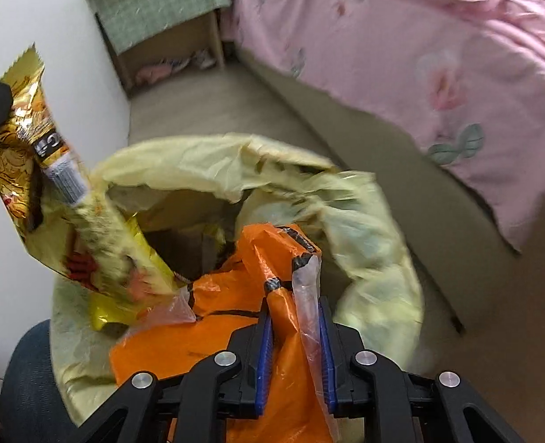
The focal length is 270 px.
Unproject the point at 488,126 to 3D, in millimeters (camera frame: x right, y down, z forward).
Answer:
(309, -146, 287)

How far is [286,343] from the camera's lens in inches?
3.77

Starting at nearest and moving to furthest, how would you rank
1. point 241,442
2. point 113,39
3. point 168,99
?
point 241,442, point 113,39, point 168,99

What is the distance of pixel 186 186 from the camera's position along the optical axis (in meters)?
0.16

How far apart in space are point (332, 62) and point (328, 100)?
128 mm

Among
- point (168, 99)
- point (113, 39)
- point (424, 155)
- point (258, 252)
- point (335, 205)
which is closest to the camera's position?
point (258, 252)

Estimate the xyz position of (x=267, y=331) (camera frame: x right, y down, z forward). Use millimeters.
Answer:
(-2, 39, 93)

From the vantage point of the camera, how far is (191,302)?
14.3cm

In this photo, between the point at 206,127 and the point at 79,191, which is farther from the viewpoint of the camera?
the point at 206,127

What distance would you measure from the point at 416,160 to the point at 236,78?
1.12m

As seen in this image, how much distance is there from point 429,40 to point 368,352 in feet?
1.52

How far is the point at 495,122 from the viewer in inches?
10.73

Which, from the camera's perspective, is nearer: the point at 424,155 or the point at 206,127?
the point at 424,155

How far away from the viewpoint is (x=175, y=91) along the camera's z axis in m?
1.32

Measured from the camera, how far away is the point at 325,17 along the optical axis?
52.1 cm

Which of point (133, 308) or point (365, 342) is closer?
point (365, 342)

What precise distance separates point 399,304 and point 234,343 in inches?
2.99

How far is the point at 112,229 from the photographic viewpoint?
0.11 meters

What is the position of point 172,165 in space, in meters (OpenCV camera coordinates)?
(-0.059, -0.033, 0.152)

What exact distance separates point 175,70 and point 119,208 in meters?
1.67

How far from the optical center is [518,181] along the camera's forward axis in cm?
26.9

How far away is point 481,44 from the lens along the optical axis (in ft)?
0.76

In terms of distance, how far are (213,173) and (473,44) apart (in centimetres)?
39.2
